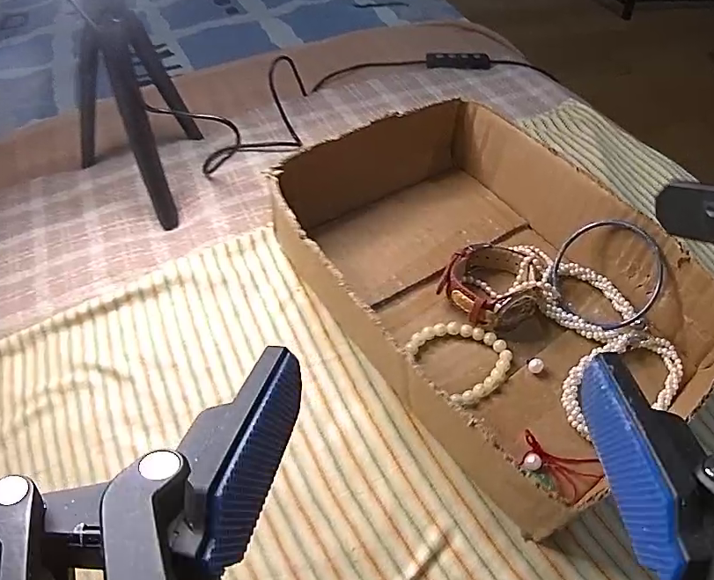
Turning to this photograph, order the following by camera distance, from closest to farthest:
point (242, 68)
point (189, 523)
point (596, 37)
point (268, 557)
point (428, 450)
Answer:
point (189, 523) < point (268, 557) < point (428, 450) < point (242, 68) < point (596, 37)

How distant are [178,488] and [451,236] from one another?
1.011ft

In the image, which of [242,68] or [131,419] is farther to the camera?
[242,68]

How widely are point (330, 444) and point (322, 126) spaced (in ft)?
0.963

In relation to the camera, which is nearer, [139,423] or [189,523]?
[189,523]

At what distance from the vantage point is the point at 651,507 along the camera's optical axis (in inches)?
2.89

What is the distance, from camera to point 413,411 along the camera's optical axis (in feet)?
0.932

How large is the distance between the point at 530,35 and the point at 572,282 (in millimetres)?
1317

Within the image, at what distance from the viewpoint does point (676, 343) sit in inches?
11.85

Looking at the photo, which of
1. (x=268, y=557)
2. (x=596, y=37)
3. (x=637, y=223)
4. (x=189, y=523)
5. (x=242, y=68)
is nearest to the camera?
(x=189, y=523)

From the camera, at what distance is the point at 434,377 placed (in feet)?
0.982

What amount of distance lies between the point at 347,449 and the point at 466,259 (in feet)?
0.453

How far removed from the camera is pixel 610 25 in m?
1.464

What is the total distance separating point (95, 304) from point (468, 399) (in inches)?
9.35

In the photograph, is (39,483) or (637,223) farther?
(637,223)

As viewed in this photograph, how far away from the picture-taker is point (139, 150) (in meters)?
0.365

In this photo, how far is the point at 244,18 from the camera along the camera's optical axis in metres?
0.658

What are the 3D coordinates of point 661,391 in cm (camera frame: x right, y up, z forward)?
(17.5, -6.5, 27.9)

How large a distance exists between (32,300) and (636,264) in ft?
1.340

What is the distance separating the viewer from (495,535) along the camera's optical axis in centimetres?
24.4

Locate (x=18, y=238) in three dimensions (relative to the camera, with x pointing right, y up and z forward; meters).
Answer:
(-0.273, 0.031, 0.373)

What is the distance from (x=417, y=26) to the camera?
0.614m

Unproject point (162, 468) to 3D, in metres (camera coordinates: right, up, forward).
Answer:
(-0.032, -0.029, 0.081)
